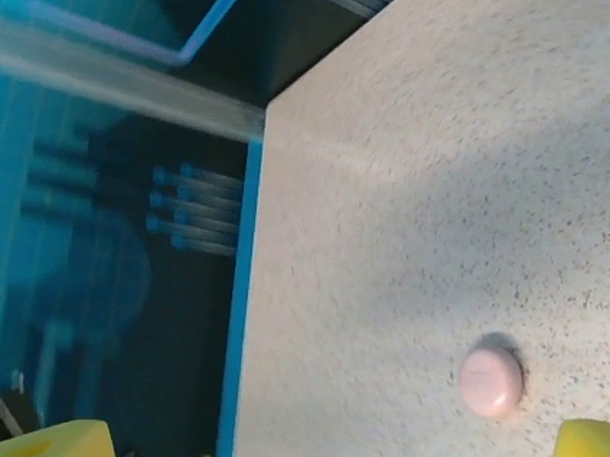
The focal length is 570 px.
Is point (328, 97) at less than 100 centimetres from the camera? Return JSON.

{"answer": true}

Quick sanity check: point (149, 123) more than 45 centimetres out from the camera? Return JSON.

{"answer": true}

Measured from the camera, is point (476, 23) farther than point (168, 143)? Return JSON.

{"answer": false}

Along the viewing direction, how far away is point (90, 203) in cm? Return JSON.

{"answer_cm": 78.6}

